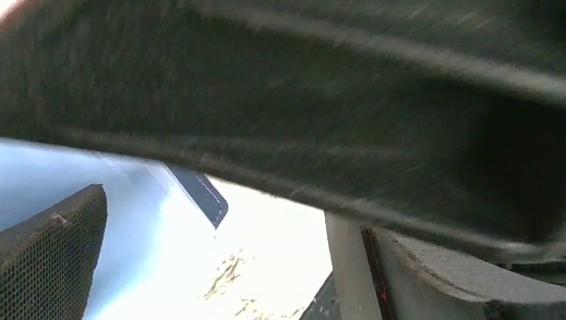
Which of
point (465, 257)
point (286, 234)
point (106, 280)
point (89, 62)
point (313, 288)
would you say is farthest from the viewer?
point (313, 288)

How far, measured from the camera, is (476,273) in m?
0.08

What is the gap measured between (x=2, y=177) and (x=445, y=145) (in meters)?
0.13

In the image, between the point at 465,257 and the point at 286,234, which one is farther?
the point at 286,234

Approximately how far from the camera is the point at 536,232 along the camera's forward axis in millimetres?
63

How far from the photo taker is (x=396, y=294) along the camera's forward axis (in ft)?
0.29

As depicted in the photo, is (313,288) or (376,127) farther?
(313,288)

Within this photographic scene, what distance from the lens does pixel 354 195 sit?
6.4cm

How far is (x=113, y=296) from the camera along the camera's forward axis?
16.2 centimetres

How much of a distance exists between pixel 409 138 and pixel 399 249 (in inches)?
1.42

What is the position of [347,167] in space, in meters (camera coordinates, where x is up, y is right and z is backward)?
(-0.001, 0.008, -0.064)

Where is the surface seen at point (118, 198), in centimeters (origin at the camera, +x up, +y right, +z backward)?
(-1.4, -6.0, -16.7)

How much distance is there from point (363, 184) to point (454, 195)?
0.01 meters

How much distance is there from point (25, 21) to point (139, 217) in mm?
130

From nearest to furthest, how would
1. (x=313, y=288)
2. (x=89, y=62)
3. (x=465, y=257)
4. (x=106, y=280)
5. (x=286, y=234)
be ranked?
(x=89, y=62) < (x=465, y=257) < (x=106, y=280) < (x=286, y=234) < (x=313, y=288)

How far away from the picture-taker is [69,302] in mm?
111

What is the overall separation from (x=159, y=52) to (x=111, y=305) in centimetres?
13.3

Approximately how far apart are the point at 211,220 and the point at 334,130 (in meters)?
0.15

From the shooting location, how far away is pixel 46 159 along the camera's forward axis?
149mm

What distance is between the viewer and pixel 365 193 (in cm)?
6.4

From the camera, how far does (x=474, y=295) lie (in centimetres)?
6.7

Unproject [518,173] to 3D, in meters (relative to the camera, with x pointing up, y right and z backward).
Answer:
(-0.002, 0.030, -0.064)

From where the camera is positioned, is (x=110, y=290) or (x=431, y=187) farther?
(x=110, y=290)
